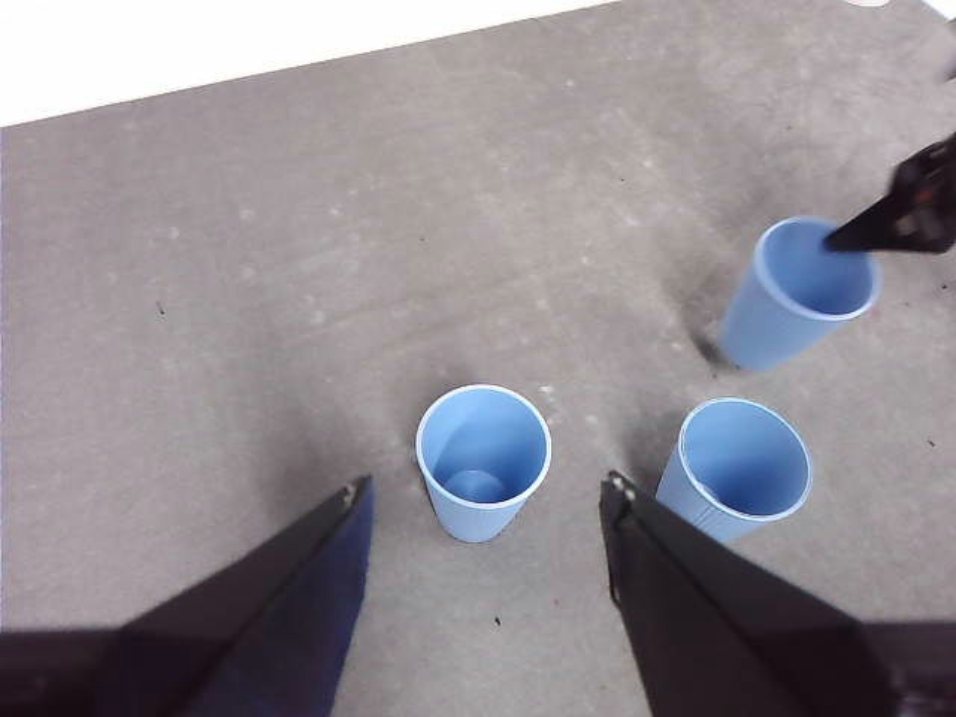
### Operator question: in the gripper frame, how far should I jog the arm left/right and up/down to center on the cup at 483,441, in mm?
Left 5 mm; down 152 mm.

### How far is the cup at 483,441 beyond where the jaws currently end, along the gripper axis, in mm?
Roughly 326 mm.

